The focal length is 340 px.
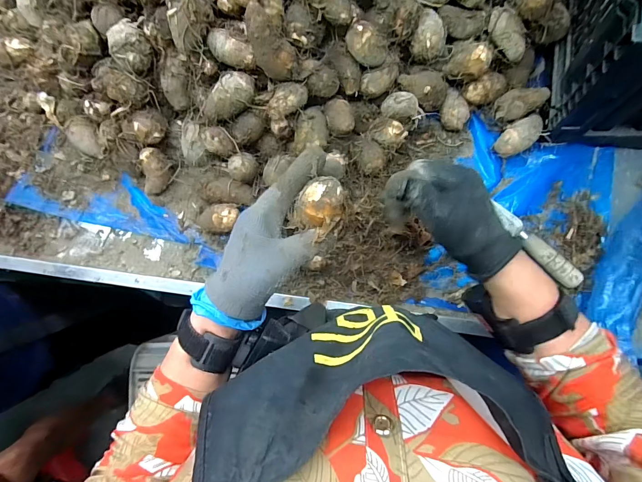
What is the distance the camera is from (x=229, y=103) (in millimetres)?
417

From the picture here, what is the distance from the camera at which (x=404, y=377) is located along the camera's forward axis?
245mm

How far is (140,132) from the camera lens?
474 mm

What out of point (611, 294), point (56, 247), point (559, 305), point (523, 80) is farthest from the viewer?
point (56, 247)

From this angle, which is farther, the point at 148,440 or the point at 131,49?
the point at 131,49

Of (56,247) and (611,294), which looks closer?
(611,294)

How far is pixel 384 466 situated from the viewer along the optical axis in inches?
7.53

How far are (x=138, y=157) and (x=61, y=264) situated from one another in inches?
7.93

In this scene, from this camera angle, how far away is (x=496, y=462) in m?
0.192

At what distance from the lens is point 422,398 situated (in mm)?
228

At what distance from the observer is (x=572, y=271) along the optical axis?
1.470 ft

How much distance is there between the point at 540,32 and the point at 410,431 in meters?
0.500

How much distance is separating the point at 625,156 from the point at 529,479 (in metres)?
0.509

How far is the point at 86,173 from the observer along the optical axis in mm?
547

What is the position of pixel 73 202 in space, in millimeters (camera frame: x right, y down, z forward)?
(-394, -61, 548)

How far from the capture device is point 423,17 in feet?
1.486

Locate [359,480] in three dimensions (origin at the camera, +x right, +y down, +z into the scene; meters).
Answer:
(0.021, 0.130, 0.186)

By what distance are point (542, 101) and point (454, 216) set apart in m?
0.311

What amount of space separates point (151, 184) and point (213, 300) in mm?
303

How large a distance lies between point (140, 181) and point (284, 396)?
1.464ft

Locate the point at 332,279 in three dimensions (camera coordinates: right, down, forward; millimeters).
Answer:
(16, 54, 487)

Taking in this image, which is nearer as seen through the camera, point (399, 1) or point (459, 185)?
point (459, 185)

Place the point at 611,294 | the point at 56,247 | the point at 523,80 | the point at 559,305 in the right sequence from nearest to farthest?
the point at 559,305 < the point at 611,294 < the point at 523,80 < the point at 56,247
